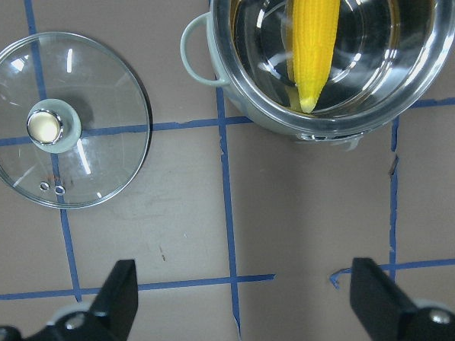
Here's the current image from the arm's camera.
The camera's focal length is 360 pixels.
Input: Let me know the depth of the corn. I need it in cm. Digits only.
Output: 37.7
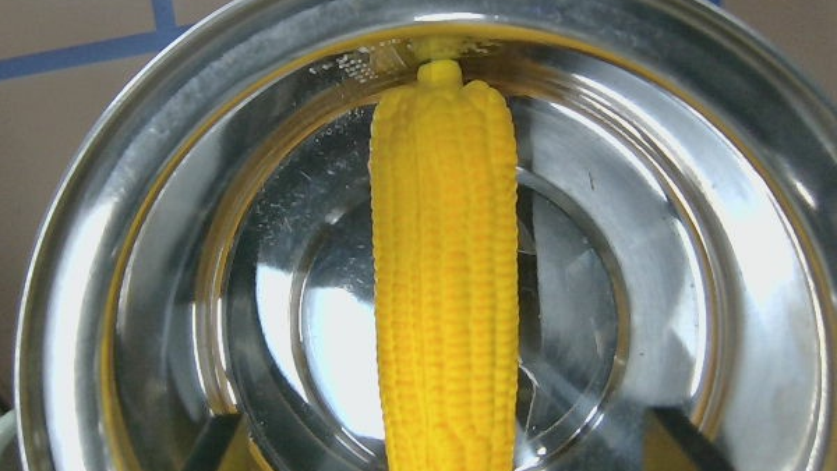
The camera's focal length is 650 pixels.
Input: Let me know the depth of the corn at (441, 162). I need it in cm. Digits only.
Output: 20.5
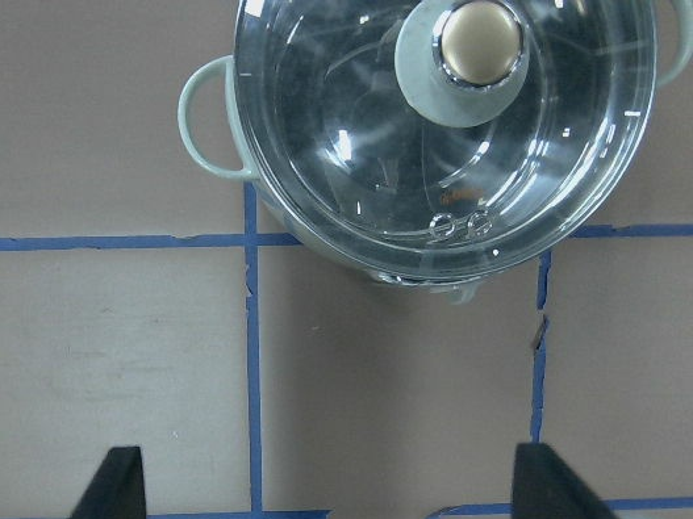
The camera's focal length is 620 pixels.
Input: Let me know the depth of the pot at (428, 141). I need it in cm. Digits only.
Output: 42.1
